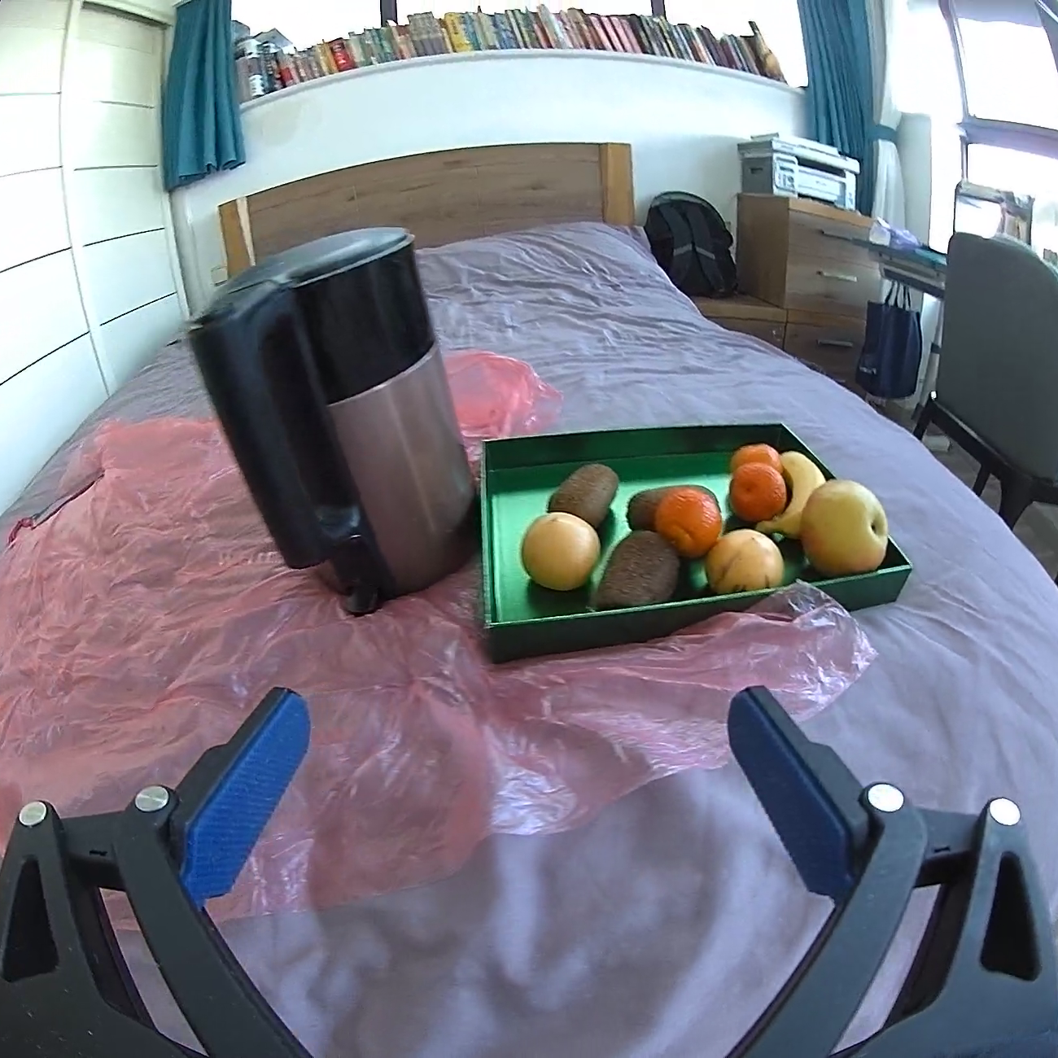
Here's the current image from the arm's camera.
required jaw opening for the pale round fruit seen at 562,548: 0.049 m.
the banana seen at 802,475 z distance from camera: 0.364 m.
